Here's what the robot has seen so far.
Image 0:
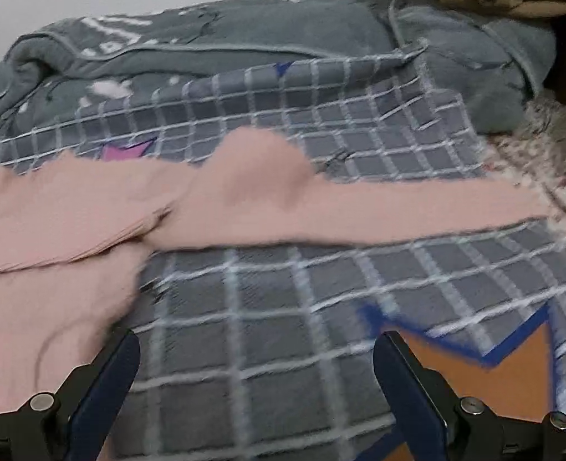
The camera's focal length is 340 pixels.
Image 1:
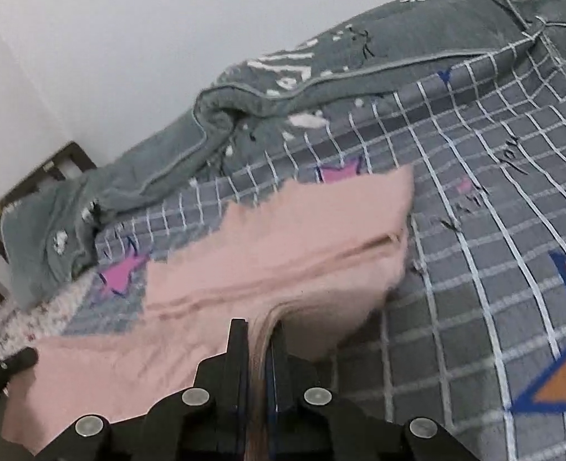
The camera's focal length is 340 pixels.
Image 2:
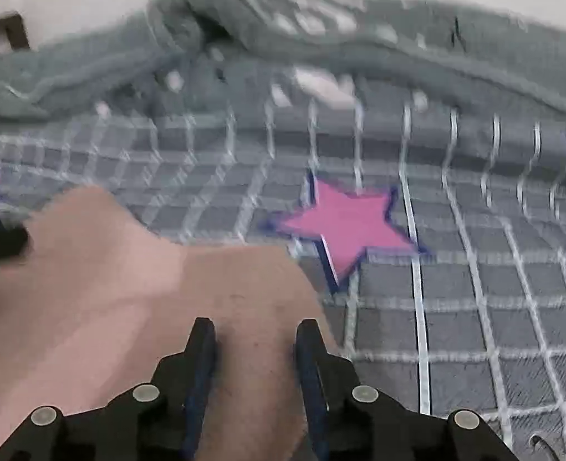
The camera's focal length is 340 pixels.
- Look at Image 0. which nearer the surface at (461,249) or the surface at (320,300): The surface at (320,300).
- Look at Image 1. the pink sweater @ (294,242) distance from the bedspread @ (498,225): 22.8 cm.
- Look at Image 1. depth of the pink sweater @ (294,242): 40.1 cm.
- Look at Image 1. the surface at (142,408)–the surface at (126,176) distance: 73.6 cm.
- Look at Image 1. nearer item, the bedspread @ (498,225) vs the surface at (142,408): The surface at (142,408).
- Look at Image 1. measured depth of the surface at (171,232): 68.6 cm.
